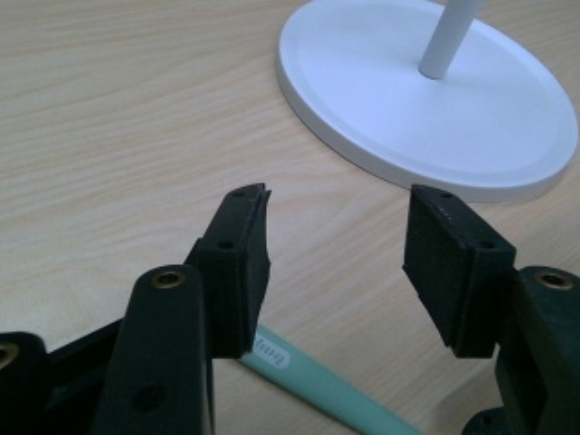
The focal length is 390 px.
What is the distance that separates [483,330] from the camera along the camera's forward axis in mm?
82

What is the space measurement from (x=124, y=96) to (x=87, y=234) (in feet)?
0.296

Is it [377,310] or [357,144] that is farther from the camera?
[357,144]

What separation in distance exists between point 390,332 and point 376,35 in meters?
0.216

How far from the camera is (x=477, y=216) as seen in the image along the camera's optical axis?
3.49 inches

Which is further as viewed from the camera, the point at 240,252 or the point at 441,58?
the point at 441,58

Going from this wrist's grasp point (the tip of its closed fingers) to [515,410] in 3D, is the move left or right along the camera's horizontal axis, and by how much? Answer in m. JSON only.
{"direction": "right", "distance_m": 0.025}

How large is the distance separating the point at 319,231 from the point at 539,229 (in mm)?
125

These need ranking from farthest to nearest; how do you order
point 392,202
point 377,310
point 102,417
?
point 392,202 > point 377,310 > point 102,417

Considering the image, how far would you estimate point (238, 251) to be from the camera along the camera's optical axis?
0.079 metres

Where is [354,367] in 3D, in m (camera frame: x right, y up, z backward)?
(0.025, -0.058, -0.152)

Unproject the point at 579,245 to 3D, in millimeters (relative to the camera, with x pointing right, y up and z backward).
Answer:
(159, -15, -207)

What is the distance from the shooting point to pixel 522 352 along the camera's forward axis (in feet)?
0.234

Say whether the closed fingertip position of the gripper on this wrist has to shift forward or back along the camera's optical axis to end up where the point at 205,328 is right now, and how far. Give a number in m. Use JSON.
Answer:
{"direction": "back", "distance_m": 0.045}

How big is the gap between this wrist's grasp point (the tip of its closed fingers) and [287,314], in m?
0.065

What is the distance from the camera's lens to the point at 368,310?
0.167 meters

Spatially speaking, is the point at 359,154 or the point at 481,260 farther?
the point at 359,154

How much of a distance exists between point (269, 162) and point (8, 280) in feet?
0.402

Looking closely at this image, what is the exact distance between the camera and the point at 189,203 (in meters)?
0.186

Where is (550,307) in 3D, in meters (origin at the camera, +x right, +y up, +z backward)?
(0.044, -0.015, -0.063)

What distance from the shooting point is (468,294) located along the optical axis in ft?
0.259

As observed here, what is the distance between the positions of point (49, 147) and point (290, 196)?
0.386 ft

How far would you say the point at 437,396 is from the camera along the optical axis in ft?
0.493

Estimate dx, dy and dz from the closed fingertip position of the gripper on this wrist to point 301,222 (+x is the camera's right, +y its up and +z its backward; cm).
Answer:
(-1.0, 0.0, -7.9)

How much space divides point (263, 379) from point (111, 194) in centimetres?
10.7

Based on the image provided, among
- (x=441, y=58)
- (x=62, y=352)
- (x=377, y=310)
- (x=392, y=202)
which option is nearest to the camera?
(x=62, y=352)

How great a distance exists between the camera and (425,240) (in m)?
0.097
